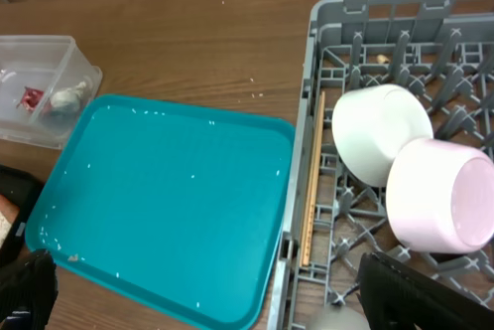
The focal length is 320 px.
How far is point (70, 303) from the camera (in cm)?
47.3
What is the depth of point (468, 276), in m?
0.342
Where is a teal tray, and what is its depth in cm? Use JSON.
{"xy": [158, 209], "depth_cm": 49.3}
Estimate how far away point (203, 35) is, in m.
0.626
